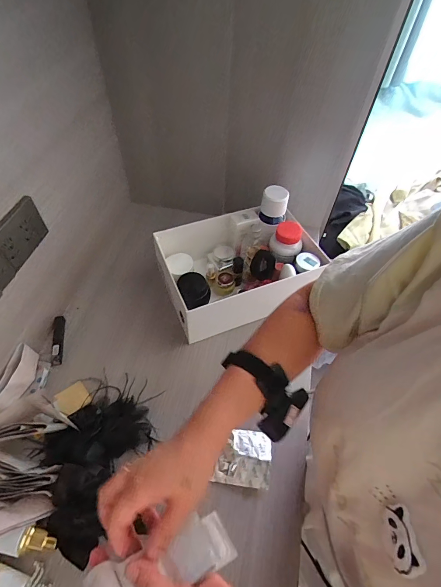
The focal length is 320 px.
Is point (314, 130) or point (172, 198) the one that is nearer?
point (314, 130)

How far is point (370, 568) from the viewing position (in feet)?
0.879

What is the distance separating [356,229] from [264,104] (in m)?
0.608

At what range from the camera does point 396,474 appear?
25.0 centimetres

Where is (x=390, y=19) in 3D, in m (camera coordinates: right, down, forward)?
(0.244, -0.395, 0.465)

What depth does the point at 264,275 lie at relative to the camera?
66.1cm

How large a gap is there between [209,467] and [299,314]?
20.0 cm

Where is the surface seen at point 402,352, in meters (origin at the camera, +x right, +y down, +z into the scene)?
(0.145, 0.047, 0.257)

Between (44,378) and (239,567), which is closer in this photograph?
(239,567)

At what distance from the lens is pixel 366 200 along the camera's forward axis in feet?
3.797

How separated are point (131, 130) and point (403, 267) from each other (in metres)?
0.660

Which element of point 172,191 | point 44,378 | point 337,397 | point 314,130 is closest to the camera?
point 337,397

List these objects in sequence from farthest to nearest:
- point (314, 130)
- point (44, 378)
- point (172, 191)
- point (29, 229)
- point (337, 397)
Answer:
point (172, 191), point (314, 130), point (44, 378), point (29, 229), point (337, 397)

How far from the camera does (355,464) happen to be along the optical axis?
27.9 cm

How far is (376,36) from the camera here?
47.5cm

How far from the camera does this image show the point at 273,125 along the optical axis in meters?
0.627

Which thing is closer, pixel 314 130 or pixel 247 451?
pixel 247 451

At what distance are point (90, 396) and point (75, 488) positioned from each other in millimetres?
140

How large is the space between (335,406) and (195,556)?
0.669ft

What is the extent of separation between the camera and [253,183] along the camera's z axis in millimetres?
821

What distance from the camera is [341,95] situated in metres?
0.581

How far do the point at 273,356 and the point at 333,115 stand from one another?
0.523m

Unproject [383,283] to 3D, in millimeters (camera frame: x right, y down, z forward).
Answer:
(146, -9, 289)
